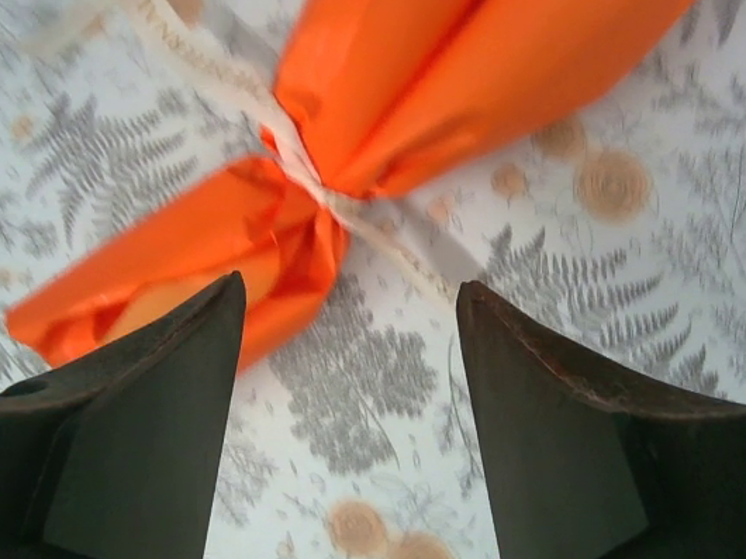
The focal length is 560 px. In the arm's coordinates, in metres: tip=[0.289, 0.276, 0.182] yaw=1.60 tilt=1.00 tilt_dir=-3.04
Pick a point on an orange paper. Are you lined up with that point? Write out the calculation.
Orange paper: pixel (494, 27)
Going straight down, the gripper lands at: (390, 292)
Gap right in the picture ≈ 0.052 m
Gap up in the picture ≈ 0.115 m
Picture right, in the arm's axes = (cos(yaw), sin(yaw)) = (cos(1.60), sin(1.60)) = (-0.029, 1.000)
Picture up, in the arm's axes = (-sin(yaw), cos(yaw)) = (-1.000, -0.029)
Move = gap right × picture right + gap up × picture up = 0.052 × (-0.029, 1.000) + 0.115 × (-1.000, -0.029) = (-0.117, 0.049) m
Goal = tip + move = (0.289, 0.276) + (-0.117, 0.049) = (0.172, 0.325) m
Distance to move = √((-0.117)² + 0.049²) = 0.127 m
Lined up (within 0.02 m)? 0.127 ≥ 0.02, so no
